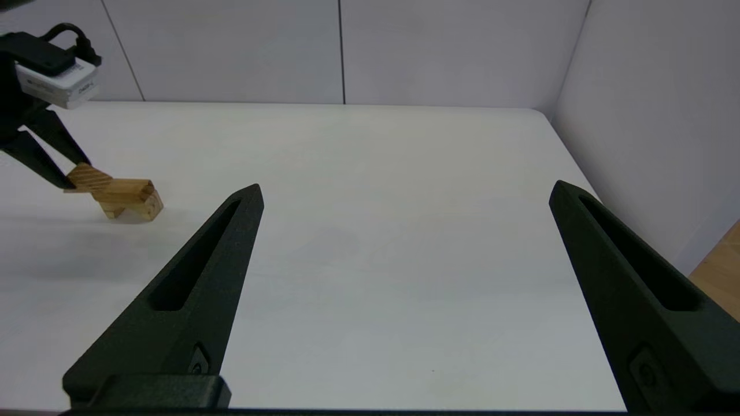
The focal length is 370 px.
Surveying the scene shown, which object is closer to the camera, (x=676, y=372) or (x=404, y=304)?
(x=676, y=372)

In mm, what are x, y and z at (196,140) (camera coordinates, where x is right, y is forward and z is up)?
(-275, 586, 111)

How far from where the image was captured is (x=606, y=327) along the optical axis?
0.091 metres

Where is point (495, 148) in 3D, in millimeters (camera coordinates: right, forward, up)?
(188, 562, 94)

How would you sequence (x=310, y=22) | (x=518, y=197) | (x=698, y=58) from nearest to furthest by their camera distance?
(x=698, y=58) → (x=518, y=197) → (x=310, y=22)

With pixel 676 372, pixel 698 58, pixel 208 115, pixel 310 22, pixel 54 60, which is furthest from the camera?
pixel 208 115

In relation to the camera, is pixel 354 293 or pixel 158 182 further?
pixel 158 182

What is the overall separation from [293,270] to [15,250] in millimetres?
302

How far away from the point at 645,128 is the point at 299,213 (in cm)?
40.3

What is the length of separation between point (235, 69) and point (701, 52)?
62.6cm

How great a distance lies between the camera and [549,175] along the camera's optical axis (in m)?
0.506

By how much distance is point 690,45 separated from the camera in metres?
0.355

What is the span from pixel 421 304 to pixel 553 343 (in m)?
0.113

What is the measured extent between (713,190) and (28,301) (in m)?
0.619

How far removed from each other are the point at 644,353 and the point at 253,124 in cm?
62.9

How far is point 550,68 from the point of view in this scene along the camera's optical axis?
619mm

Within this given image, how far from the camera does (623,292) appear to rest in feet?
0.278

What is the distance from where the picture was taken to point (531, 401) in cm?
27.2

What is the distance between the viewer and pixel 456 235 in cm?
41.3

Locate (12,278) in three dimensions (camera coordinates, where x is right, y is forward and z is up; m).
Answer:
(-0.351, 0.364, -0.066)

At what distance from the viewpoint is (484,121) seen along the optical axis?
63.7 cm

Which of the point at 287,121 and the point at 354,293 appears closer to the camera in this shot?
the point at 354,293

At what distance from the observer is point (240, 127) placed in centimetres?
61.8
